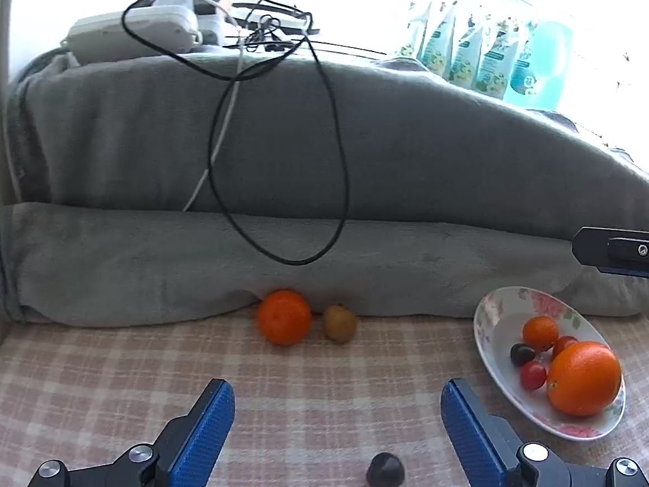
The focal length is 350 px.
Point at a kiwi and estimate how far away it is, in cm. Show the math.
Position in the image: (339, 322)
Endpoints: (339, 305), (339, 344)
Size in pixels = 344 - 305 = 39 px
Actual size ≈ 3.1 cm
Depth = focal length · actual size / size in pixels = 350 · 3.1 / 39 = 27.8 cm
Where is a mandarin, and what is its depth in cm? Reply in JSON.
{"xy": [540, 332], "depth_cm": 28.1}
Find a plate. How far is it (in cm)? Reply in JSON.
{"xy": [496, 313], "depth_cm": 30.3}
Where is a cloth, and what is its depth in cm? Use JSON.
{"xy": [65, 369], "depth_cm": 20.3}
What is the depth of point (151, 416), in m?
0.199
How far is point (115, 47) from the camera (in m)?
0.183
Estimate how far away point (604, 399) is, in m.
0.209
